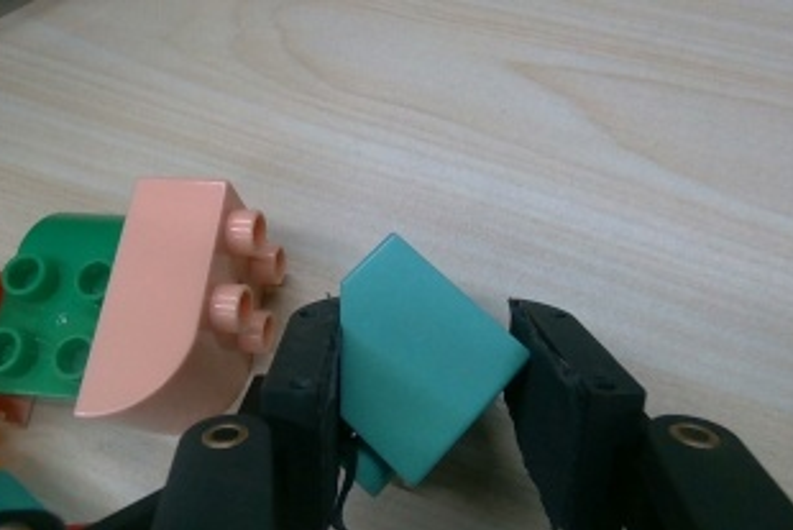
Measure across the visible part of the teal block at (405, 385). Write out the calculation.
Physical size ~ 2.6 cm
Edge pixels: (341, 329), (462, 435)
Size in the image = sqrt((462 - 341)**2 + (435 - 329)**2) = 161 px
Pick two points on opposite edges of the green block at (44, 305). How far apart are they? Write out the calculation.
Physical size ~ 4.0 cm
Edge pixels: (21, 392), (69, 214)
Size in the image = sqrt((69 - 21)**2 + (392 - 214)**2) = 184 px
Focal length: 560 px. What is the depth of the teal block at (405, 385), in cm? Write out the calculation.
Distance from the camera = focal length * physical size / size in the image = 560 * 2.6 / 161 = 9.0 cm
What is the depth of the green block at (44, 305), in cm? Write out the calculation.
Distance from the camera = focal length * physical size / size in the image = 560 * 4.0 / 184 = 12.2 cm
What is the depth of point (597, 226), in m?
0.13
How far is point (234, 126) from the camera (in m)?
0.15
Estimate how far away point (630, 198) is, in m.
0.13
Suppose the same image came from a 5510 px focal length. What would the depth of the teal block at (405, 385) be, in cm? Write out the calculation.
Distance from the camera = focal length * physical size / size in the image = 5510 * 2.6 / 161 = 89.0 cm
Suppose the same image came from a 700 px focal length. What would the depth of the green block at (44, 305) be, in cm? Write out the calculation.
Distance from the camera = focal length * physical size / size in the image = 700 * 4.0 / 184 = 15.2 cm
